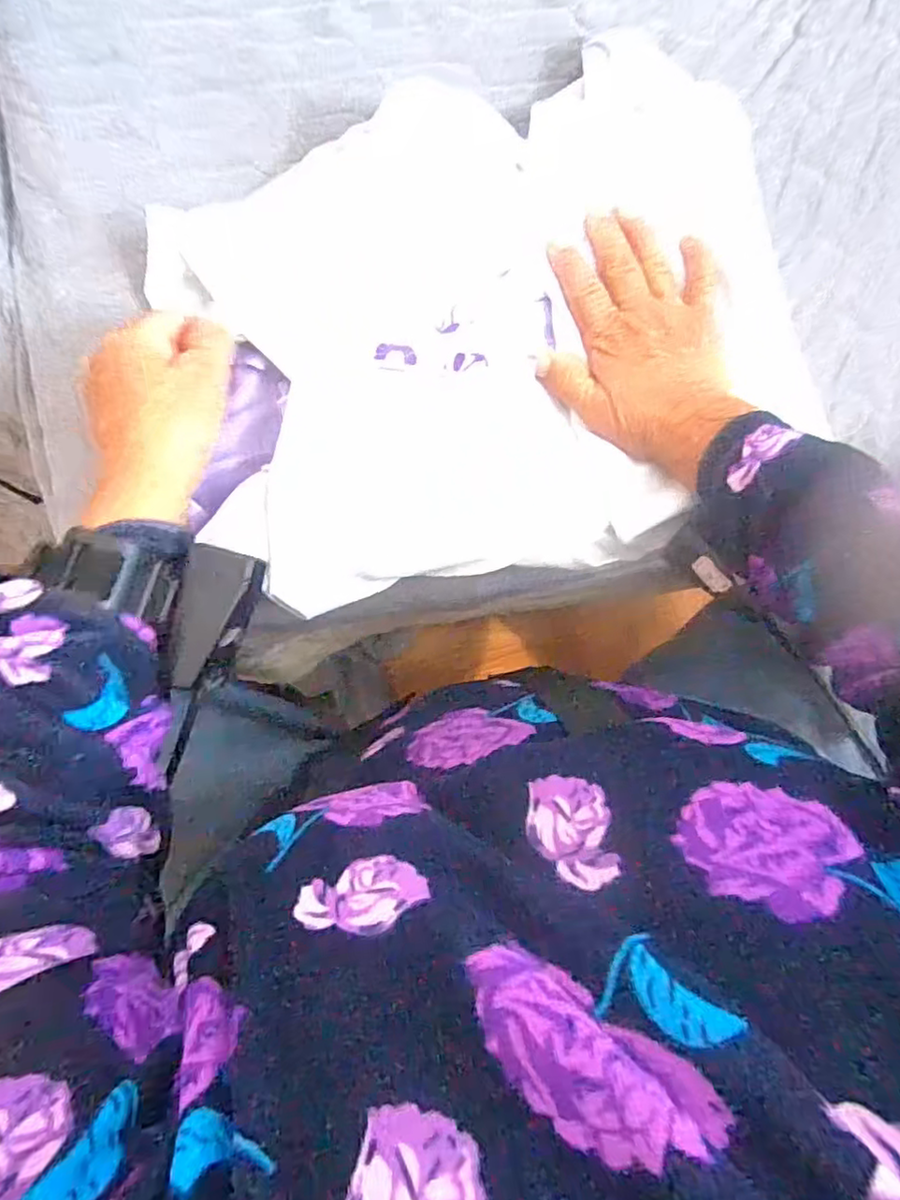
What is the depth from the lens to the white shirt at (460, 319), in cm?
38.5
